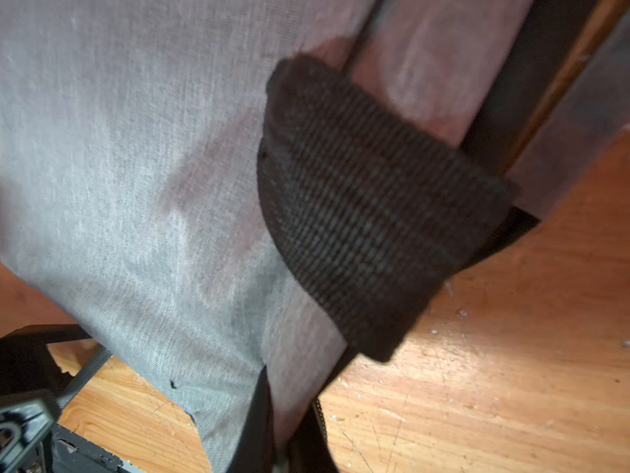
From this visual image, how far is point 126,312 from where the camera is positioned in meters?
0.12

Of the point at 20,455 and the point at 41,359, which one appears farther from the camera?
the point at 41,359

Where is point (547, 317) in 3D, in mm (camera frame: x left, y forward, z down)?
(-95, 121, 31)

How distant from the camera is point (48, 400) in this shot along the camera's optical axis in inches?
4.54

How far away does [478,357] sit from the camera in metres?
0.13

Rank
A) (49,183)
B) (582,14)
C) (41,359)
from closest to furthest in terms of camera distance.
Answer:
1. (582,14)
2. (49,183)
3. (41,359)

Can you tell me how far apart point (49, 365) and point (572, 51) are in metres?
0.34

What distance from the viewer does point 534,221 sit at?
116mm

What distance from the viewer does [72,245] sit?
0.12 m

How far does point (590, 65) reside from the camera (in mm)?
93

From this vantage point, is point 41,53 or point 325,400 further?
point 325,400

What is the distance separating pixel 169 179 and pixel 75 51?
64mm

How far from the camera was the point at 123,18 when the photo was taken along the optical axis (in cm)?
8.3

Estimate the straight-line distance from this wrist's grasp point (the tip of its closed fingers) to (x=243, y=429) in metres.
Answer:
0.03

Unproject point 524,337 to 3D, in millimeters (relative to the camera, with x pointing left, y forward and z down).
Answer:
(-88, 124, 40)

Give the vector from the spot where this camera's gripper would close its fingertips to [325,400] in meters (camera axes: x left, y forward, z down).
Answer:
(-0.015, 0.058, 0.037)

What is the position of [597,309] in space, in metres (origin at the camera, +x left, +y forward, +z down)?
(-0.109, 0.116, 0.026)

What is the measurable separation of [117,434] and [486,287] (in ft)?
0.99

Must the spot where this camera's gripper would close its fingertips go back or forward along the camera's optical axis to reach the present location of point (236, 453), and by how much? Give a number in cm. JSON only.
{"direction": "back", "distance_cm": 3.5}

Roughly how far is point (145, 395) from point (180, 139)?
0.21 metres

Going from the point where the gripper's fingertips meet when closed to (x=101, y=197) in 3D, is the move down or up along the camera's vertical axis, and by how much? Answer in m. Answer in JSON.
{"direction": "up", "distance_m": 0.065}

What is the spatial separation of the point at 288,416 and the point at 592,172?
134 millimetres

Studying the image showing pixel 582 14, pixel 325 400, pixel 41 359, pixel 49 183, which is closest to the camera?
pixel 582 14

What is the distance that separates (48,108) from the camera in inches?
4.05

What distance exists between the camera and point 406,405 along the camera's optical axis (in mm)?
141

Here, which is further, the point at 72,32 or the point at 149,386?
the point at 149,386

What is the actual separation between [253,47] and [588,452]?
0.19 metres
